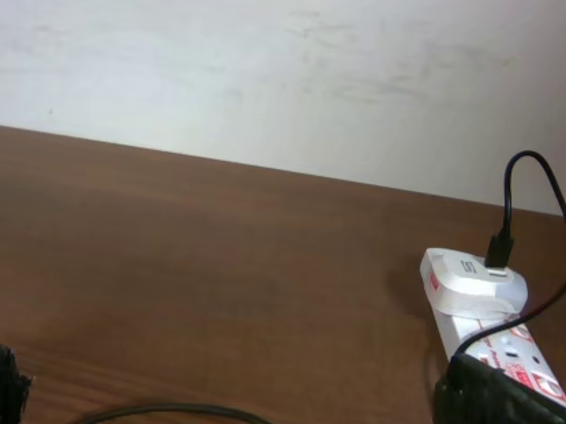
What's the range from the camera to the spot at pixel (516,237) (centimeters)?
About 57.3 cm.
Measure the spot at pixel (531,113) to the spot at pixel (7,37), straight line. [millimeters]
About 694 mm.
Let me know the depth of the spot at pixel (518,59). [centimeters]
About 55.6 cm.
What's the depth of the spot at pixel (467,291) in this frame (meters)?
About 0.358 m.
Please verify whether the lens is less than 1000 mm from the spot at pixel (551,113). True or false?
True.
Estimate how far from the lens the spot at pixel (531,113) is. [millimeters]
About 586 mm.
